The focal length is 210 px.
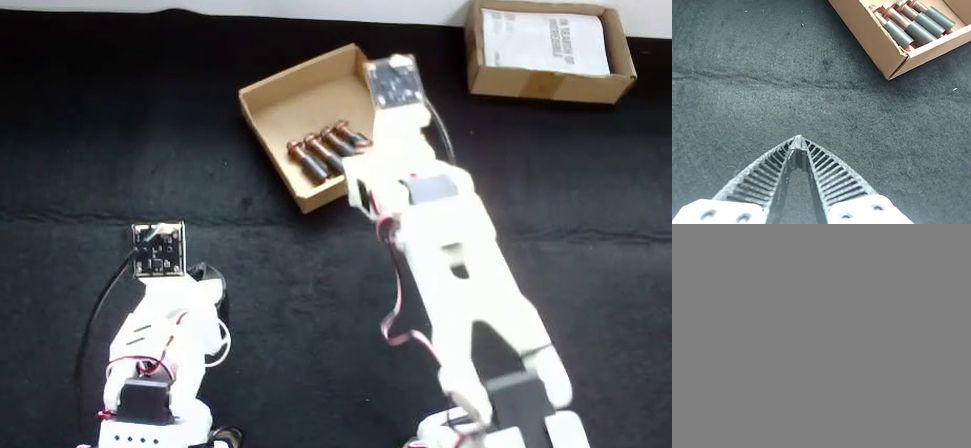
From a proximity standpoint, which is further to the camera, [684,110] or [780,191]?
[684,110]

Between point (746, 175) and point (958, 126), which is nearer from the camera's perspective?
point (746, 175)

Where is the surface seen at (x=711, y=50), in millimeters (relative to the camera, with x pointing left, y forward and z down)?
(97, 194, -54)

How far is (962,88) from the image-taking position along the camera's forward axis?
0.743ft

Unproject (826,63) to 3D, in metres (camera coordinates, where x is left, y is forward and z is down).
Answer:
(-0.008, 0.210, -0.046)

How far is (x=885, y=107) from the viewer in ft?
0.658

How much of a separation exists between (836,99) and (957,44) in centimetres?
14.3

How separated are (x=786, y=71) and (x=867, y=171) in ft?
0.373

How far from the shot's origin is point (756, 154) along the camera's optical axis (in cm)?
16.3

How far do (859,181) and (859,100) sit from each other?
0.379 ft

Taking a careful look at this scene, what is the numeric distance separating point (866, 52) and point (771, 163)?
0.165m

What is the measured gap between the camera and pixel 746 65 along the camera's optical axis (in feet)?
0.638

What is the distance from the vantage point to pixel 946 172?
7.23 inches

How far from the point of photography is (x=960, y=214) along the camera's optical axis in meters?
0.171

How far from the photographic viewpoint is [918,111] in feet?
0.673

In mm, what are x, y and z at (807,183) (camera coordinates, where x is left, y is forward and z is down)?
(8, 161, 56)

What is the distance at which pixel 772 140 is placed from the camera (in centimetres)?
17.0

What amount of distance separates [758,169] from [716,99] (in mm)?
103

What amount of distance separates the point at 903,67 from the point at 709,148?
0.173 meters

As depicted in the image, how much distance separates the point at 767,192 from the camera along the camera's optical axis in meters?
0.088
